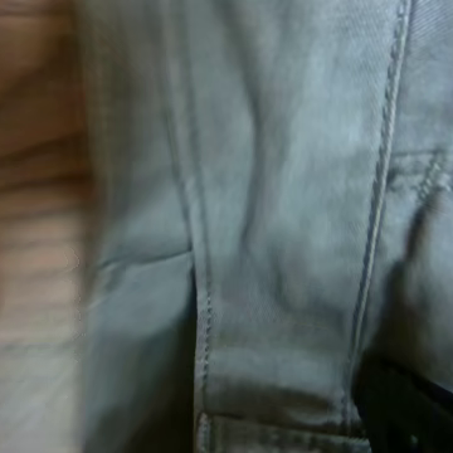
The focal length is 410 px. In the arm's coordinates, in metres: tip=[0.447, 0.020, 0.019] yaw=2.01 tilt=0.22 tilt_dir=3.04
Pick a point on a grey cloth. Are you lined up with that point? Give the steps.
Grey cloth: pixel (330, 134)
Going straight down, the gripper lands at: (155, 322)
Error right in the image ≈ 0.044 m
Error up in the image ≈ 0.053 m
Image right, in the arm's axes = (cos(yaw), sin(yaw)) = (cos(2.01), sin(2.01)) = (-0.425, 0.905)
Image up, in the arm's axes = (-sin(yaw), cos(yaw)) = (-0.905, -0.425)
Move = error right × image right + error up × image up = 0.044 × (-0.425, 0.905) + 0.053 × (-0.905, -0.425) = (-0.067, 0.017) m
Goal = tip + move = (0.447, 0.020) + (-0.067, 0.017) = (0.380, 0.037) m
Distance to move = √((-0.067)² + 0.017²) = 0.069 m
Lined up (within 0.02 m)? 0.069 ≥ 0.02, so no
